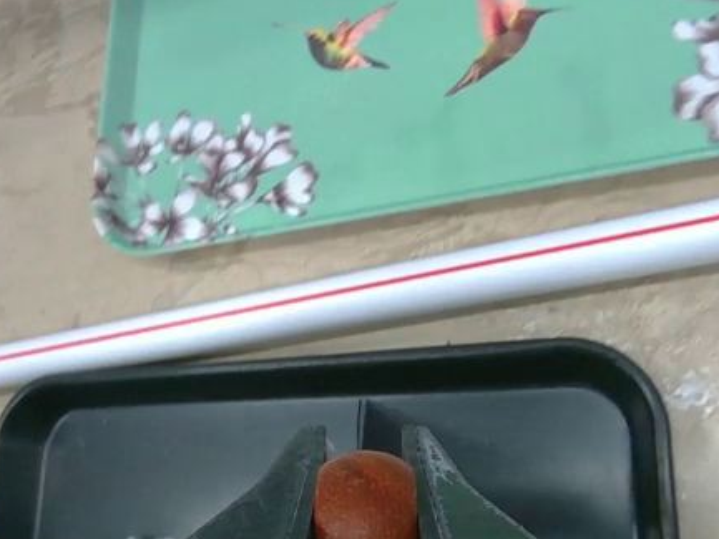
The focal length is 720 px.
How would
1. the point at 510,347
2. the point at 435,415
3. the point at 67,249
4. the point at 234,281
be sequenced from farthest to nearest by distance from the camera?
the point at 67,249 > the point at 234,281 > the point at 435,415 > the point at 510,347

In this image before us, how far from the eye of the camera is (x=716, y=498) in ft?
0.867

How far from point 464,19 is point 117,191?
0.711ft

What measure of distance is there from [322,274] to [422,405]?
0.284ft

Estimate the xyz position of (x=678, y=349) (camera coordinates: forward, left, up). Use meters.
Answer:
(0.287, -0.129, -0.032)

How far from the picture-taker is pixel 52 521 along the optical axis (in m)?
0.384

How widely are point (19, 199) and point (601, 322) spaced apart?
37.1 cm

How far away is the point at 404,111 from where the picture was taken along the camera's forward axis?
36.9cm

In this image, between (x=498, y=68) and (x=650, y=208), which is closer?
(x=650, y=208)

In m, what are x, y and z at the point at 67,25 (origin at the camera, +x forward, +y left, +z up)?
(0.505, 0.198, 0.165)

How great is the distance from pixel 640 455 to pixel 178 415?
226 mm

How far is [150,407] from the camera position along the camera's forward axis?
38.0 centimetres

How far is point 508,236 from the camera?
0.330 m

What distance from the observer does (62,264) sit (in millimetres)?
440

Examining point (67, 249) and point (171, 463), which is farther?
point (67, 249)

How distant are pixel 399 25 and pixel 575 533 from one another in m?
0.265

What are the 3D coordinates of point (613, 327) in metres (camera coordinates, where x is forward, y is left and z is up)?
(0.299, -0.107, -0.025)

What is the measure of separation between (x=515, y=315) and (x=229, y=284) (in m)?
0.154

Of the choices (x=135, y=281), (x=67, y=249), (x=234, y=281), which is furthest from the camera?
(x=67, y=249)

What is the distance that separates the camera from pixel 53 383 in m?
0.385

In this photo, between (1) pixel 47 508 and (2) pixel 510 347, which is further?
(1) pixel 47 508

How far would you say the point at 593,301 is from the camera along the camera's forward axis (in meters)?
0.306

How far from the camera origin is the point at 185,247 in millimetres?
385
